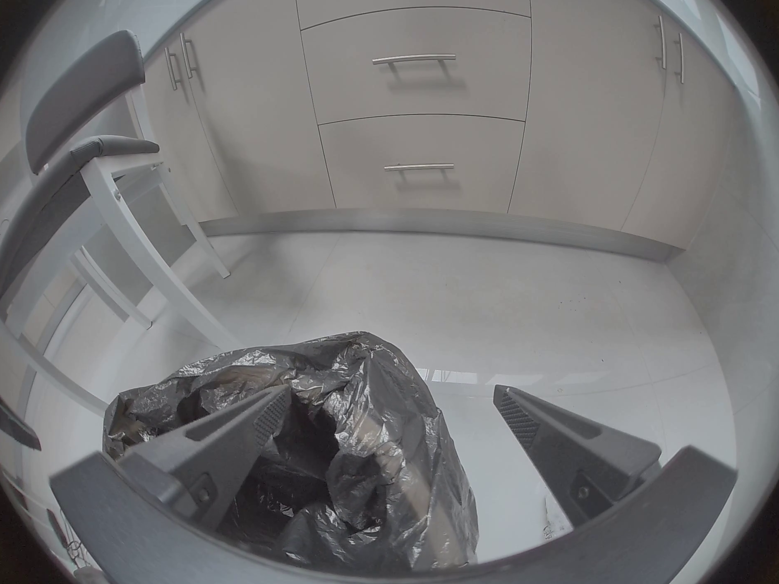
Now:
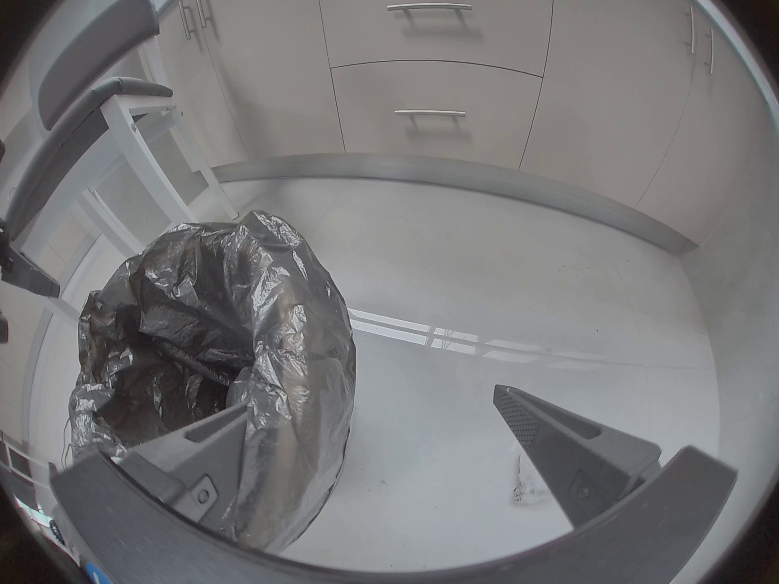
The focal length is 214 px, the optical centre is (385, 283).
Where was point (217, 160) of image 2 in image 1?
[205, 215]
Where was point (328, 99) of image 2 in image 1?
[317, 156]
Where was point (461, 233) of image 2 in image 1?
[459, 283]
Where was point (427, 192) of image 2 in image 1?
[419, 242]
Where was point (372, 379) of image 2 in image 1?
hidden
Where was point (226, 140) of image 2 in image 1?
[216, 195]
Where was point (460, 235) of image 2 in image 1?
[458, 284]
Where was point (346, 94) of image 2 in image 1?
[335, 151]
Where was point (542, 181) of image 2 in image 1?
[529, 219]
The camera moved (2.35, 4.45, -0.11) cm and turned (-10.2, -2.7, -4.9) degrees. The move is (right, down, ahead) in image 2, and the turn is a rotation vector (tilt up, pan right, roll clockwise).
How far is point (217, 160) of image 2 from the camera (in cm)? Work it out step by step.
Match in image 1: (205, 215)
Lens distortion: too large to triangulate
Estimated depth ≈ 63.2 cm
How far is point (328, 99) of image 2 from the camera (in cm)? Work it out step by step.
Match in image 1: (317, 156)
Lens distortion: too large to triangulate
Estimated depth ≈ 41.3 cm
